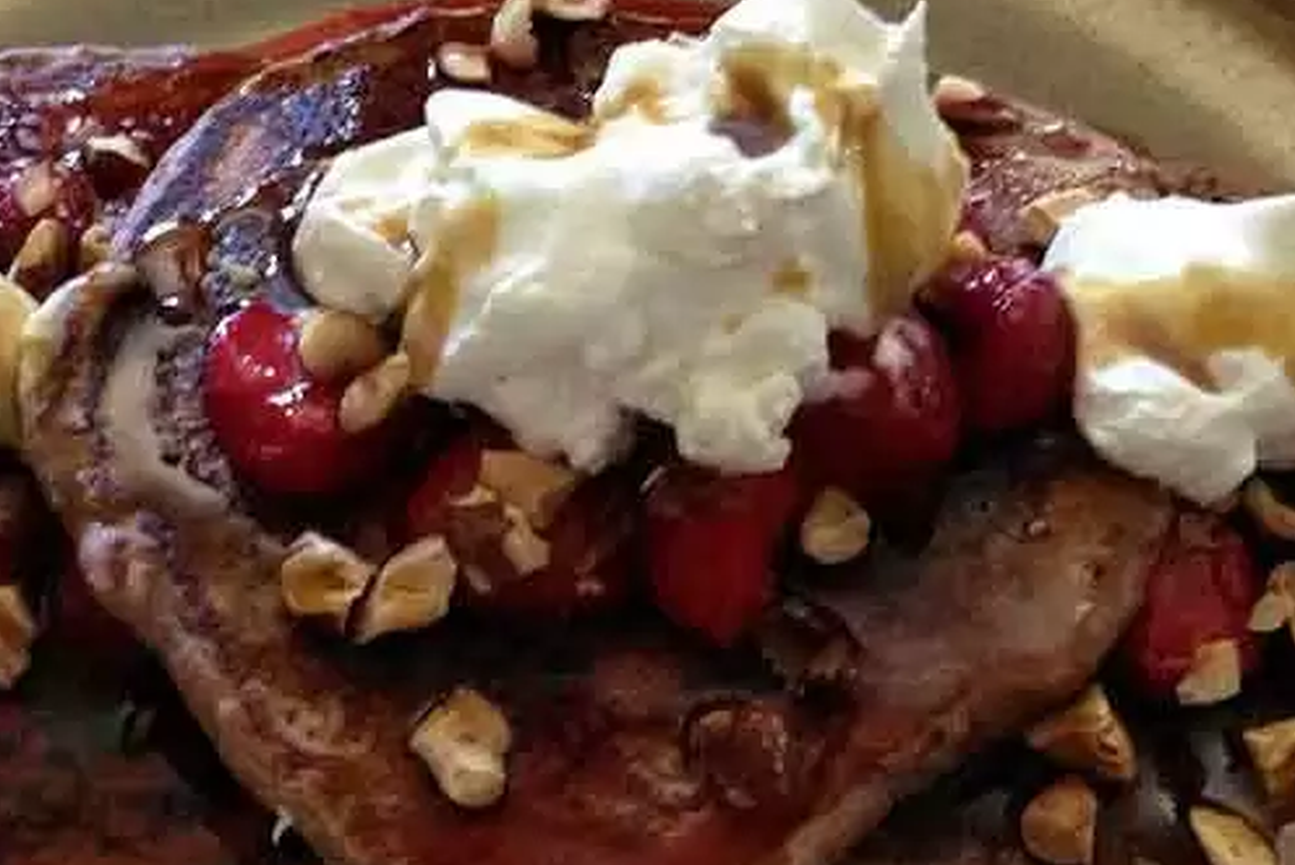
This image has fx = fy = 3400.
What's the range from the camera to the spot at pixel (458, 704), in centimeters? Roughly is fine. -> ~37 cm
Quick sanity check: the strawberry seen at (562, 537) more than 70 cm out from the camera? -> nope
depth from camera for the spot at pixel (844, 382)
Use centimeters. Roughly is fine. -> ~37 cm
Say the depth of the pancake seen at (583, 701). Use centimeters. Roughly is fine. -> ~38 cm
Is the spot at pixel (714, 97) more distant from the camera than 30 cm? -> yep
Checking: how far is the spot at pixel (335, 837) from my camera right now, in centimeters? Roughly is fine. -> ~37 cm
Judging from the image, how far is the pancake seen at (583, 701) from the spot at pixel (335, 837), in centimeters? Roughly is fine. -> ~3 cm
